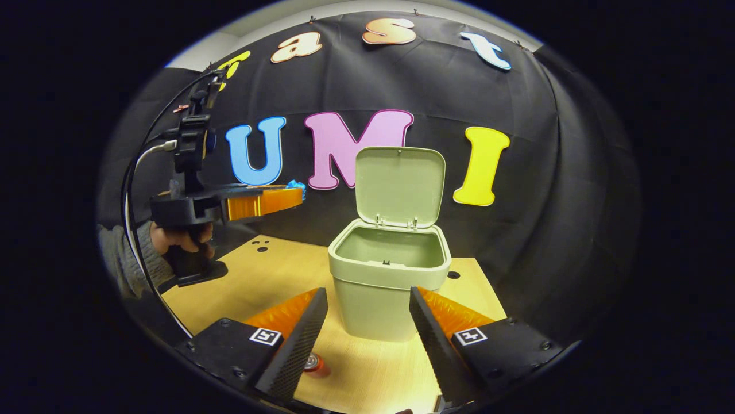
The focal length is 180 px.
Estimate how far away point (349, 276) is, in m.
0.261
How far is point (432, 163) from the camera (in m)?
0.327
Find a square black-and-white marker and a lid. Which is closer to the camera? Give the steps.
Square black-and-white marker: at (471, 337), depth: about 5.8 cm
Lid: at (399, 171), depth: about 35.6 cm
Comparison: 5.8 < 35.6
Closer to the camera: square black-and-white marker
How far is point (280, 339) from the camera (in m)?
0.062
